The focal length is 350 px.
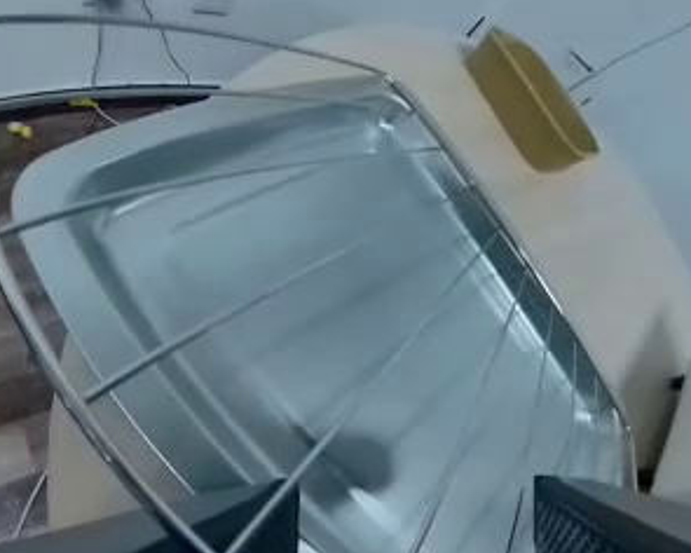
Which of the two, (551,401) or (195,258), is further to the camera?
(551,401)

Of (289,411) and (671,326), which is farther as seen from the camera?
(671,326)

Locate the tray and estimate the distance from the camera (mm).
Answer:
(319, 256), 171 mm

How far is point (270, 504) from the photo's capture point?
0.233ft

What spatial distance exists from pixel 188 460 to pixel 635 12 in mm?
1727

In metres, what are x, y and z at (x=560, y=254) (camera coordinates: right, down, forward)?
(0.187, -0.023, 0.273)

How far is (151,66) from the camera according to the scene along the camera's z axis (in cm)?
89.9

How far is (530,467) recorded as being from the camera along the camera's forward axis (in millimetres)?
173

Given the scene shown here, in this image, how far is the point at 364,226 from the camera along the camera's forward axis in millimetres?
191

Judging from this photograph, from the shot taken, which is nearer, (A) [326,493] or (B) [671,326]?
(A) [326,493]

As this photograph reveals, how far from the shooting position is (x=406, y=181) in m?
0.219

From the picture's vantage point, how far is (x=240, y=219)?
160 mm

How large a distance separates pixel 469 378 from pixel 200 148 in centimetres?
17.3

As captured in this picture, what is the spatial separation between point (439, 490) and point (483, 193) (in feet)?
0.576

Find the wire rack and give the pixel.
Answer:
[230, 310]

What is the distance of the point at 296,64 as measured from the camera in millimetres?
213

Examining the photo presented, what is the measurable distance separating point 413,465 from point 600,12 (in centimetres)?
157.0

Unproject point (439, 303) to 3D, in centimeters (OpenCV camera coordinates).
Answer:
(5.2, 1.5, 19.2)

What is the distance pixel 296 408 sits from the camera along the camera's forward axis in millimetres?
138
